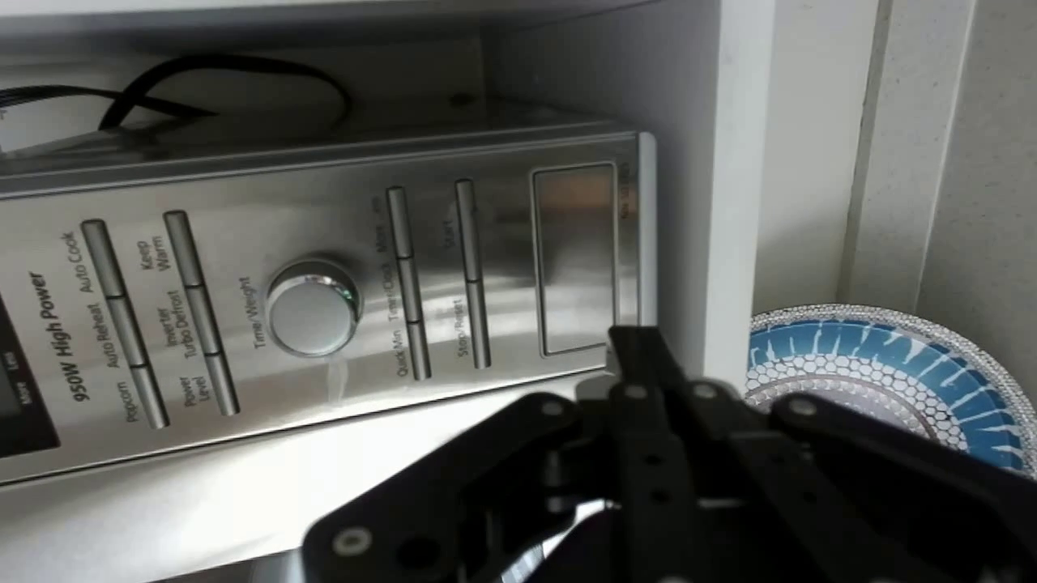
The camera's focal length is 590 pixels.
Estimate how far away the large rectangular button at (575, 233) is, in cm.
21.1
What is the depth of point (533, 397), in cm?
12.2
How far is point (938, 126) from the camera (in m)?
0.655
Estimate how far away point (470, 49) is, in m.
0.526
